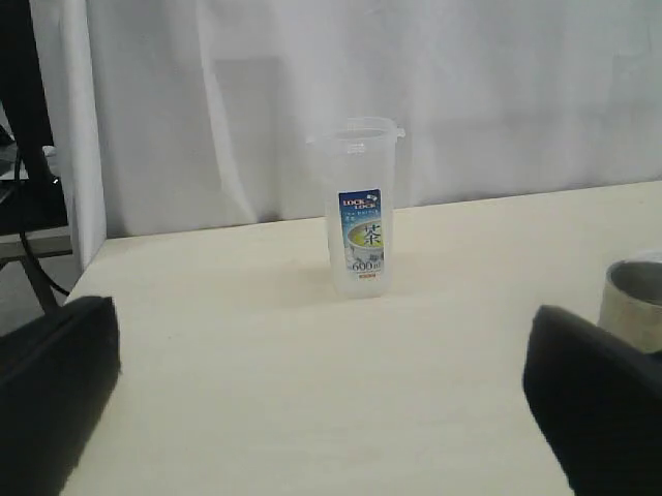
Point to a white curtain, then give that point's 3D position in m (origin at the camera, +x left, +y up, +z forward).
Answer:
(465, 93), at (-0.175, 0.168, 0.652)

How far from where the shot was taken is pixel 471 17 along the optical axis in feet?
2.013

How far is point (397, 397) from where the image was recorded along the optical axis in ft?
1.267

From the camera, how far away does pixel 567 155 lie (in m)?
0.705

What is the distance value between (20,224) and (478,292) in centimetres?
65.0

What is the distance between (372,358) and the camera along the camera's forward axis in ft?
1.405

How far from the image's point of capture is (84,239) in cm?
63.4

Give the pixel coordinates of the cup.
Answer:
(633, 300)

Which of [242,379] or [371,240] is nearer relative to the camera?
[242,379]

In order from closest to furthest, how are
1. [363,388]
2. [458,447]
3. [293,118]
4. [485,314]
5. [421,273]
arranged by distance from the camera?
1. [458,447]
2. [363,388]
3. [485,314]
4. [421,273]
5. [293,118]

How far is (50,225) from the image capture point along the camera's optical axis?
0.751 m

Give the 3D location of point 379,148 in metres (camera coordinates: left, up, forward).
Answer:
(-0.044, 0.067, 0.445)

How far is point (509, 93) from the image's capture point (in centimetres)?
65.9

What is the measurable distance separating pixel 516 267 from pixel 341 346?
8.70 inches

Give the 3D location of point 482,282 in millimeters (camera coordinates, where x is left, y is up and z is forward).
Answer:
(-156, -59, 520)

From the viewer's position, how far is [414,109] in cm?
65.1

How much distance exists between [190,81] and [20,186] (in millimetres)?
372

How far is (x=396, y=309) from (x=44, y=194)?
0.604 m

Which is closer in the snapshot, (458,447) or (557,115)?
(458,447)
